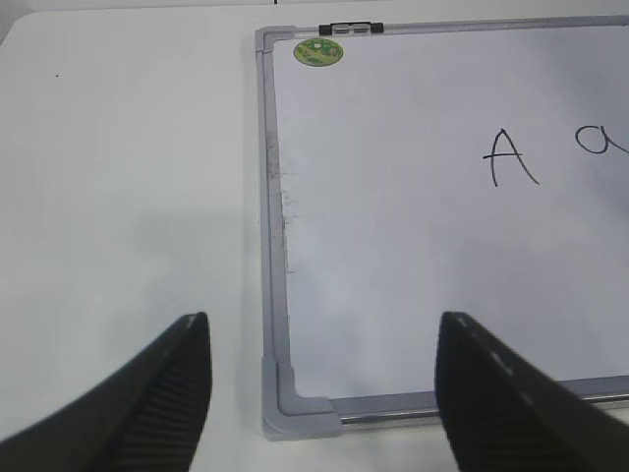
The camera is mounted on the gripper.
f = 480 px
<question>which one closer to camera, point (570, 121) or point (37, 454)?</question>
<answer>Point (37, 454)</answer>
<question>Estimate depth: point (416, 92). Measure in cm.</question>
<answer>49.4 cm</answer>
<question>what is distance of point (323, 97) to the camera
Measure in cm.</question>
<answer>48.7 cm</answer>
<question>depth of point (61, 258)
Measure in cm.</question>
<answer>37.0 cm</answer>
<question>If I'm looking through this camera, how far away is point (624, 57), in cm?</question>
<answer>53.6 cm</answer>
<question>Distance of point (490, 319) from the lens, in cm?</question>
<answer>33.6 cm</answer>
